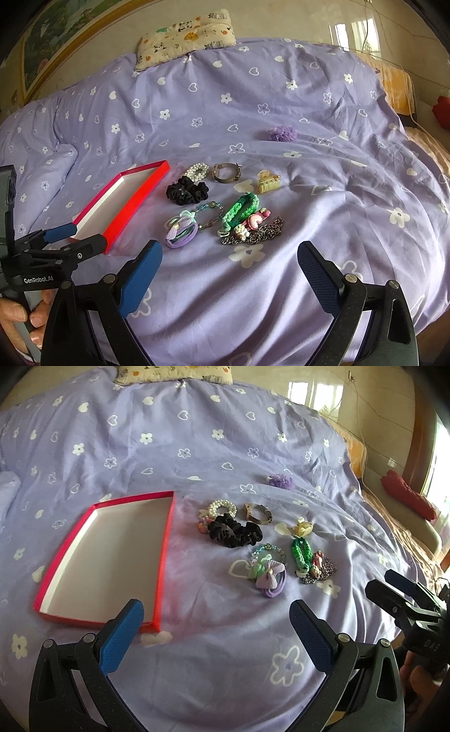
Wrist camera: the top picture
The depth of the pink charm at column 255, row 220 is 22.6 cm.
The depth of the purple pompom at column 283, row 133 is 42.7 cm.
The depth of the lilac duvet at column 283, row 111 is 55.5 cm.
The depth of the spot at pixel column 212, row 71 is 57.4 cm.
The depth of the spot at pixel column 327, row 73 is 47.4 cm.
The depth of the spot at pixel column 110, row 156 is 62.7 cm.
